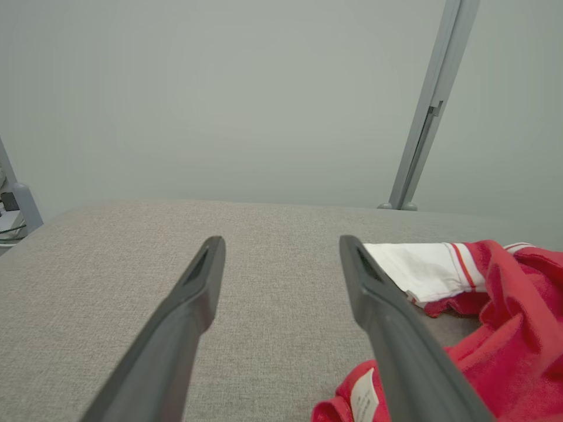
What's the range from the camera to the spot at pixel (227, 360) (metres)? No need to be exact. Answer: 0.21 m
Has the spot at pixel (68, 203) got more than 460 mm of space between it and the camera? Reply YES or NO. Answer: YES
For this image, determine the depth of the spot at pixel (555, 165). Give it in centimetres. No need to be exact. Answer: 72 cm
